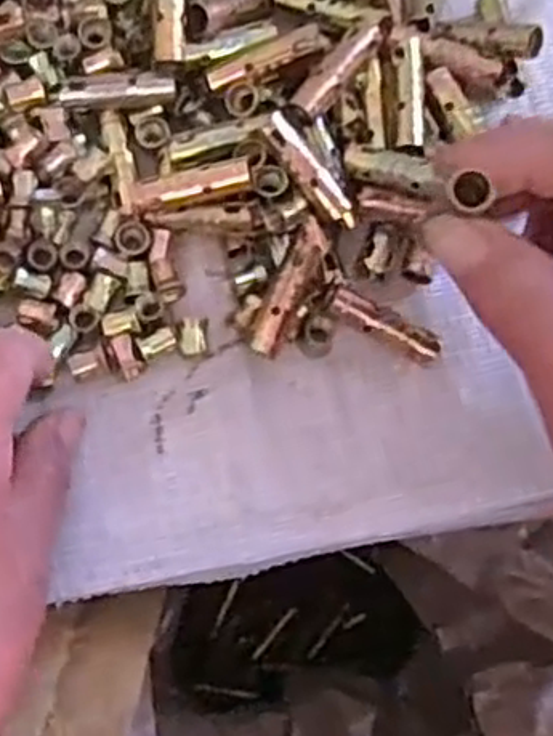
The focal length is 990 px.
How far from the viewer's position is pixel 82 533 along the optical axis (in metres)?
0.313

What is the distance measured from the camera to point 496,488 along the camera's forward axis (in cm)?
33.5

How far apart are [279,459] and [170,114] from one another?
0.127 m

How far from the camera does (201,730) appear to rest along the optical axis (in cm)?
51.6

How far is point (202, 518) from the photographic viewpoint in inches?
12.68

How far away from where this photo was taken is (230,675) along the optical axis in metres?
0.541

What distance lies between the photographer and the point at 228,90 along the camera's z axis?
34.0cm

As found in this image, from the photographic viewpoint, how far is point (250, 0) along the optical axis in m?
0.349

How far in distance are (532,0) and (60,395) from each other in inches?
9.28

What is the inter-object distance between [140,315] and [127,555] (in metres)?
0.079

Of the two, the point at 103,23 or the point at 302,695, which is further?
the point at 302,695

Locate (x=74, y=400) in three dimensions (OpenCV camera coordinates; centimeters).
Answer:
(-6.8, 1.1, 32.6)

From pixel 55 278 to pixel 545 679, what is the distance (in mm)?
257

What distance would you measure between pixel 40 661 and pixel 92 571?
0.063m

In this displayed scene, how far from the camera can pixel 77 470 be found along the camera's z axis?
1.044 ft

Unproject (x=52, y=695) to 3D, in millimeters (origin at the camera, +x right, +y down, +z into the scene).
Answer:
(-79, 113, 341)

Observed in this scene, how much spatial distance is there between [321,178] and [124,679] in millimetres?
182

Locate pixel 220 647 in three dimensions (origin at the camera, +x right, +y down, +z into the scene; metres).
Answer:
(-0.032, 0.151, 0.542)

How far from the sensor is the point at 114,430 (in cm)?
32.3
